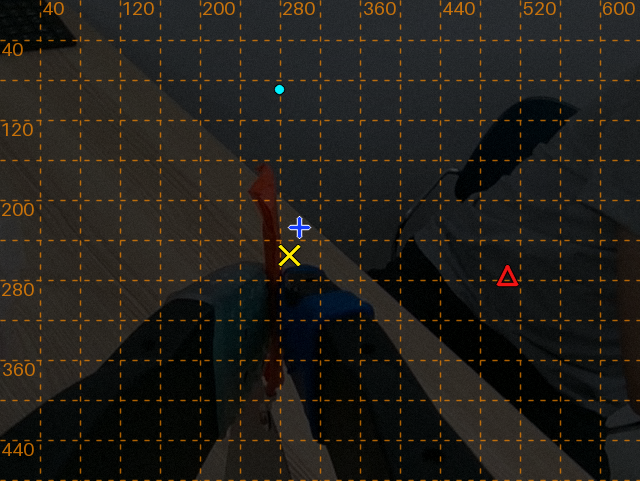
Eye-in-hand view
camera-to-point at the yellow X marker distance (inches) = 22
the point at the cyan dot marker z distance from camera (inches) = 37
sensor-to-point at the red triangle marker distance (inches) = 29
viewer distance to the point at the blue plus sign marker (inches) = 24
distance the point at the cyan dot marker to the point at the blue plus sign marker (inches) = 16
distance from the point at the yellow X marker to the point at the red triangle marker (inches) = 13
